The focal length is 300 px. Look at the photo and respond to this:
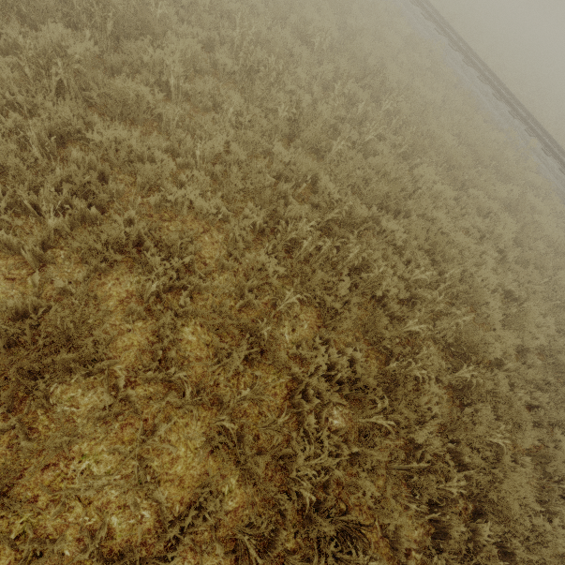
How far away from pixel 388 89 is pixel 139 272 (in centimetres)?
960

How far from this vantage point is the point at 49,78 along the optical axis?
3.74 metres

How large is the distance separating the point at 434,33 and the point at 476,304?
47.7ft

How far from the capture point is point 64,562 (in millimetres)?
2399

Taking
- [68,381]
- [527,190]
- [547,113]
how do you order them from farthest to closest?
[547,113], [527,190], [68,381]

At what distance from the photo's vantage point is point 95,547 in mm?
2360

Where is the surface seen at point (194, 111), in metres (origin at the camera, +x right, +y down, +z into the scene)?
(-1.58, -3.09, 5.39)

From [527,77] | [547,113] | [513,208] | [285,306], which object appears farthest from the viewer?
[527,77]

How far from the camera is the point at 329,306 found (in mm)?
4216

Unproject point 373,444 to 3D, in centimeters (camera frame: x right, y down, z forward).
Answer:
(117, 208, 386)

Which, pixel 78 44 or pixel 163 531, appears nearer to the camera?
pixel 163 531

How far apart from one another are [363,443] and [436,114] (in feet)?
35.1

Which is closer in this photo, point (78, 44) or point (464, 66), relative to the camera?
point (78, 44)

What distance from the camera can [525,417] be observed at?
4581 mm

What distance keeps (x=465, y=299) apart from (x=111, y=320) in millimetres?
6137

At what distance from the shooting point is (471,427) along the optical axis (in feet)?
14.0

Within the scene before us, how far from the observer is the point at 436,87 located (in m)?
11.0

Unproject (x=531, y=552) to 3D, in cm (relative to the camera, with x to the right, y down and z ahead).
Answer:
(324, 350, 389)

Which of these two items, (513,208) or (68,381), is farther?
(513,208)

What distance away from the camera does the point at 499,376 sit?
517 centimetres

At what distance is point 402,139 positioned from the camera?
7.11 meters

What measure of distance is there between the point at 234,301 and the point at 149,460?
199cm

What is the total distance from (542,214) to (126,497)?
41.2 ft
